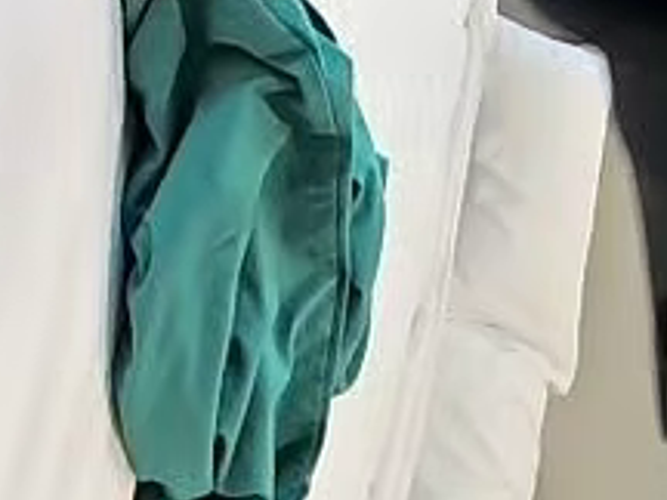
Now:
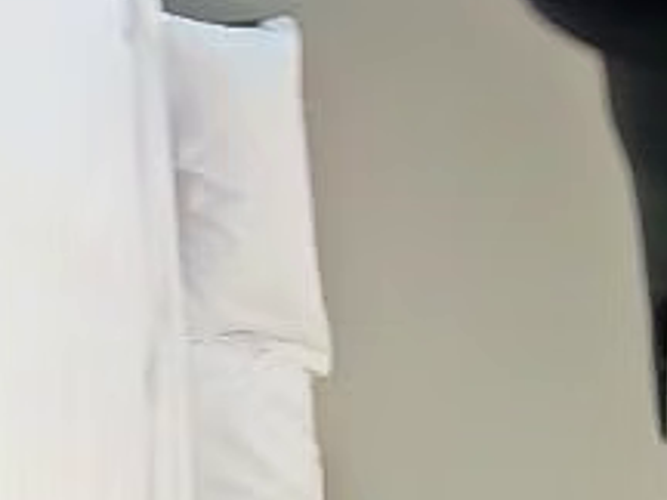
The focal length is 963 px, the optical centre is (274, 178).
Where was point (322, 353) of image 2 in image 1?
[566, 372]
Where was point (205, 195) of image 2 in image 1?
[492, 191]
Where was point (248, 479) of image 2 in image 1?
[469, 458]
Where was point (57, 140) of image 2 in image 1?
[405, 100]
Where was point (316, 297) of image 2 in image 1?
[572, 312]
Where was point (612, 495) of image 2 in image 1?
out of view
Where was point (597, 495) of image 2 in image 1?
out of view
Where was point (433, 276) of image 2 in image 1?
out of view
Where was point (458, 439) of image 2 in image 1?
out of view
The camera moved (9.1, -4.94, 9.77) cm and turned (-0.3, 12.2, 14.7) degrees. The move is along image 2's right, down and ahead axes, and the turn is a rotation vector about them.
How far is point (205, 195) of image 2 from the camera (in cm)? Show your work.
Same point in image 1: (492, 191)
Lens distortion: small
Corrected for the turn = (492, 191) rotated by (0.3, -12.2, -14.7) degrees = (281, 157)
Shift in x = 281 - 205 = 76 px
Pixels from centre = 281 - 274 = 7 px
Depth = (focal length * move right - pixels from centre * move ahead) / shift = (963 * 9.1 - 7 * 9.77) / 76 = (8763.3 - 68.39) / 76 = 8694.91 / 76 = 114.4 cm
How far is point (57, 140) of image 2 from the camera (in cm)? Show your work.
Same point in image 1: (405, 100)
Lens distortion: small
Corrected for the turn = (405, 100) rotated by (0.3, -12.2, -14.7) degrees = (177, 91)
Shift in x = 177 - 57 = 120 px
Pixels from centre = 177 - 274 = -97 px
Depth = (focal length * move right - pixels from centre * move ahead) / shift = (963 * 9.1 - (-97) * 9.77) / 120 = (8763.3 - (-947.69)) / 120 = 9710.99 / 120 = 80.9 cm
